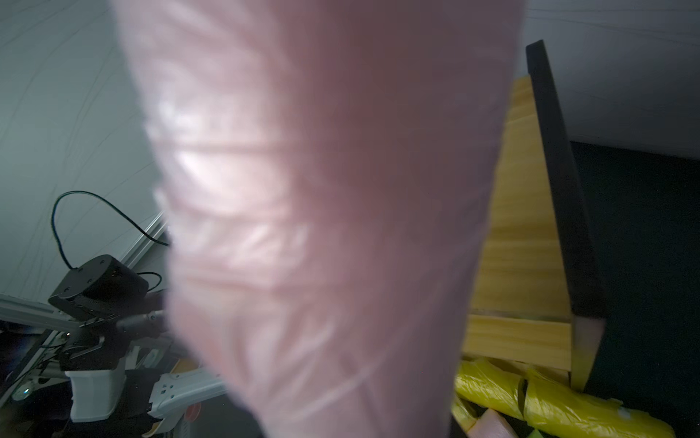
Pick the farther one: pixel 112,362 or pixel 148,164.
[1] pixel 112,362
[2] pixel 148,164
2
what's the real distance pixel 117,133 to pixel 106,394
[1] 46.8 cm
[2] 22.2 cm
1
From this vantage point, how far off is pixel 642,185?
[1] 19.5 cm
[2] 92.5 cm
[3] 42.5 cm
3
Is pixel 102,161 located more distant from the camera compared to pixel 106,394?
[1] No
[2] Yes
2
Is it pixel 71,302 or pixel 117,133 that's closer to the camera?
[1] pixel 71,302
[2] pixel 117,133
1
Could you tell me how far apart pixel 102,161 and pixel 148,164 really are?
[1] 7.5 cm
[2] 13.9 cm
1
